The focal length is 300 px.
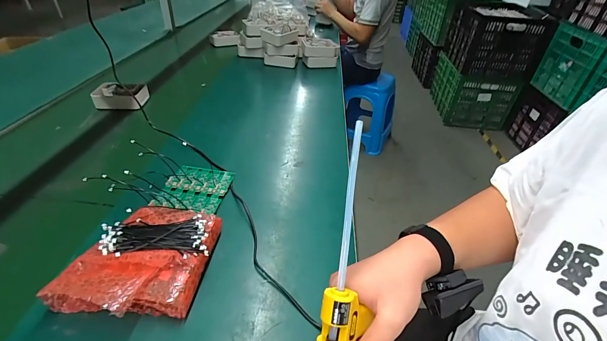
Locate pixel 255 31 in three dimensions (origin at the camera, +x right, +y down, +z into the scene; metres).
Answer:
(-0.181, -0.524, 1.144)

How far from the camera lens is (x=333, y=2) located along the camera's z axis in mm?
1840

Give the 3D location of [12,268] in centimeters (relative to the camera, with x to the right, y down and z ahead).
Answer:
(-44.4, 15.0, 46.3)

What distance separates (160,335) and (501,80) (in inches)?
99.61

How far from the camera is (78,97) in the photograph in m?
0.83

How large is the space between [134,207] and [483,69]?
7.732ft

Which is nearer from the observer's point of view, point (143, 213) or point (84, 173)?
point (143, 213)

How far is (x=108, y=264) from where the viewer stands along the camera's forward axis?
415 mm

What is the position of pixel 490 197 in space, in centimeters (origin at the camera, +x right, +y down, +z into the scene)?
(26.8, 3.8, 43.4)

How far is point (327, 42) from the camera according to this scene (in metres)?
1.21

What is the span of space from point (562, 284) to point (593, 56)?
2.06 metres

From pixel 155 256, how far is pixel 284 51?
3.072 ft

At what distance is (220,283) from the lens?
0.46 meters

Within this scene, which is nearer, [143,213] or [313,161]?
[143,213]

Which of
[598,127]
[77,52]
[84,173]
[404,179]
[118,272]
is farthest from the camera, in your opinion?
[404,179]

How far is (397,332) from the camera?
0.30 meters

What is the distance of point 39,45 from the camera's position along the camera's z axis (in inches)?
54.69

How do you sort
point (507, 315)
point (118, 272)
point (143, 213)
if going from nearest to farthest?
point (507, 315)
point (118, 272)
point (143, 213)

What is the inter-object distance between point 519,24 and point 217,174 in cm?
223.9

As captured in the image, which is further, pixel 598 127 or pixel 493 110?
pixel 493 110

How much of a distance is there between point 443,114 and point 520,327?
2411 millimetres

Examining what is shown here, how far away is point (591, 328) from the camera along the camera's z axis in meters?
0.23

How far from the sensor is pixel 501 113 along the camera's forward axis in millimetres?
2249
